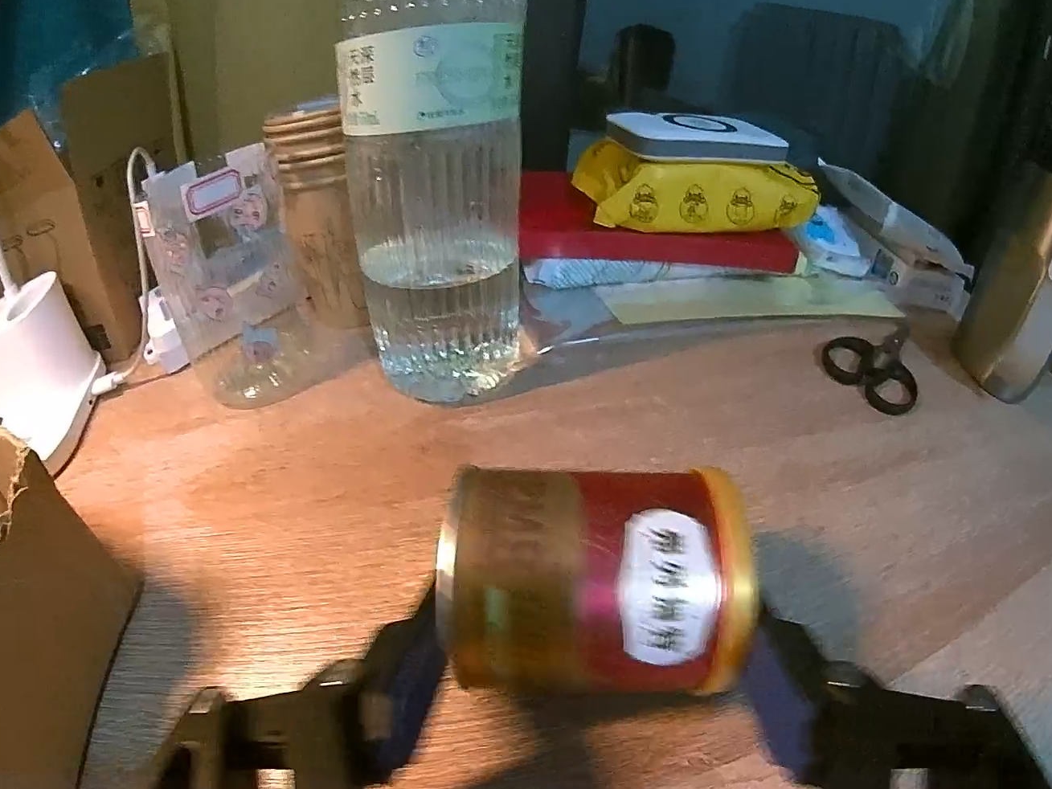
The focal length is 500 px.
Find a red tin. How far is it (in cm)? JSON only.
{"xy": [599, 578], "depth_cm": 9.3}
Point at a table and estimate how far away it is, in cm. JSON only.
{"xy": [276, 482], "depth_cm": 15.9}
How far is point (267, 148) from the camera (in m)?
0.145
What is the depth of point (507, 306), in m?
0.182
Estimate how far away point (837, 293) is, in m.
0.284
